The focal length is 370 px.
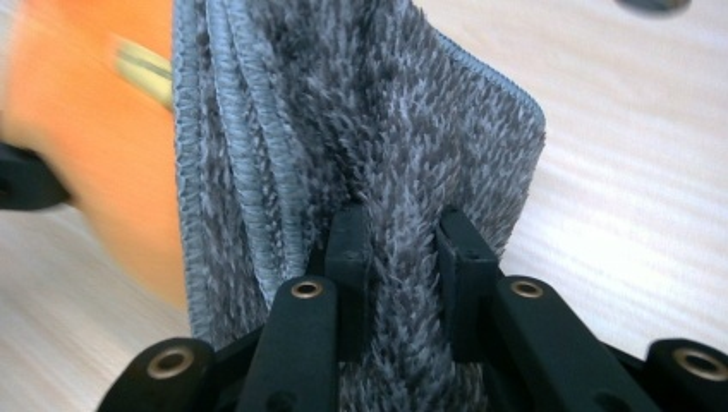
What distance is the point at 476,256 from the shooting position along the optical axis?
73mm

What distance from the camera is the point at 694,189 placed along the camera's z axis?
0.191 metres

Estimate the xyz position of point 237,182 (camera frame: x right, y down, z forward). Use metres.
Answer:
(-0.029, -0.005, 0.086)

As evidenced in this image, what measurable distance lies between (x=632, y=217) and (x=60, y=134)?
242 millimetres

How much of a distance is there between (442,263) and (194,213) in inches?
2.27

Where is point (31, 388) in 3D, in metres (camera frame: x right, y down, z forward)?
(-0.155, 0.086, 0.174)

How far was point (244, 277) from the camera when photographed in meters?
0.090

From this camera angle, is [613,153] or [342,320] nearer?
[342,320]

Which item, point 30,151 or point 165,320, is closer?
point 30,151

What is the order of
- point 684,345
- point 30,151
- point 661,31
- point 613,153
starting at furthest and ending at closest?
point 661,31, point 613,153, point 30,151, point 684,345

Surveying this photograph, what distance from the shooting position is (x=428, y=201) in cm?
8.5

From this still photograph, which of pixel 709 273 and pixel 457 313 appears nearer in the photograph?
pixel 457 313

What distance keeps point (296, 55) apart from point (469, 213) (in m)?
0.066

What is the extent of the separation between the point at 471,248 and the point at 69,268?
0.722 ft

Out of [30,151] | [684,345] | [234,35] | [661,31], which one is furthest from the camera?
[661,31]

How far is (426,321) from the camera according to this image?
78 millimetres

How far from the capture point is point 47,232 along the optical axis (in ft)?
0.690

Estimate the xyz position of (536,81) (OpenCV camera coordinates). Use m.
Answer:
(0.107, -0.077, 0.229)

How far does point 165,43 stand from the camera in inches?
3.47

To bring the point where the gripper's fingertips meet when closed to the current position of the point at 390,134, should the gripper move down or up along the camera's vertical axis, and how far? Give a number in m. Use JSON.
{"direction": "up", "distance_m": 0.023}

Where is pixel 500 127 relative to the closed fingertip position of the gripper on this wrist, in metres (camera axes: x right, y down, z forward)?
(0.034, -0.031, 0.005)

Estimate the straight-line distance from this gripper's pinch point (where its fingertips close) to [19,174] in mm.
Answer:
115

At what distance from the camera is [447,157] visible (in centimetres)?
8.8

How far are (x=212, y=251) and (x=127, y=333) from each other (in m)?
0.134

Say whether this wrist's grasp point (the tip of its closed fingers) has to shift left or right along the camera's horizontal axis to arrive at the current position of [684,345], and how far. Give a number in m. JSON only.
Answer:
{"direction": "right", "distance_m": 0.040}

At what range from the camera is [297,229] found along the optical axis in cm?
8.9

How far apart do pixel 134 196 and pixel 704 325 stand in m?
0.226
